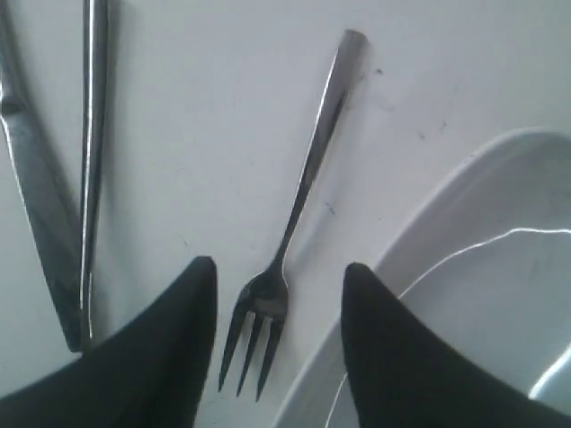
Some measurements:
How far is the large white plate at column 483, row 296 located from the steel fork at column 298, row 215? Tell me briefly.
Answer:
Looks like 9.1 centimetres.
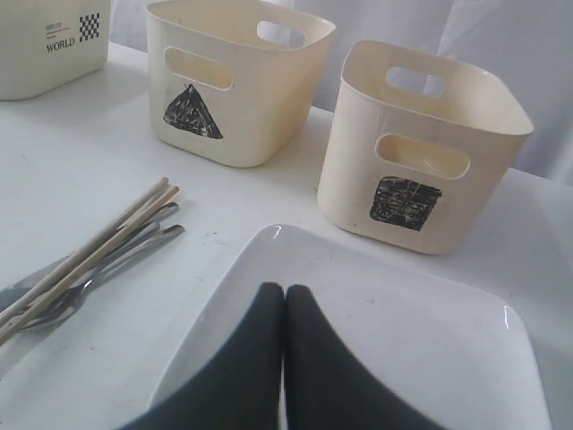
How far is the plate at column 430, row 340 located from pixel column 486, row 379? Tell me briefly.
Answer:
Looks like 4.6 centimetres.
